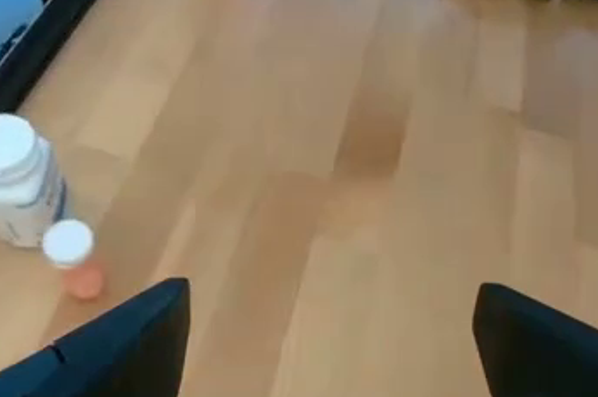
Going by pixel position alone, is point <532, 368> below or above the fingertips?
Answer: Below
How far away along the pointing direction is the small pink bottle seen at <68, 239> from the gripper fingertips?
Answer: 18.5 centimeters
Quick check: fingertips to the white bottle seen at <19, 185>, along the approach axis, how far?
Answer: 20.3 centimeters
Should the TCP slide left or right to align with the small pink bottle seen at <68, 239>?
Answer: Left
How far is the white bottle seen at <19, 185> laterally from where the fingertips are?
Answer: 15.9 centimeters to the left
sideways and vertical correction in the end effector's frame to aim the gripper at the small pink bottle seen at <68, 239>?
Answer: 12.8 centimeters to the left, then 6.3 centimeters down
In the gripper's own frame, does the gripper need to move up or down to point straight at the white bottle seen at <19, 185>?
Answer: Down
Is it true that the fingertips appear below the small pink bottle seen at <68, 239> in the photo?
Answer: Yes
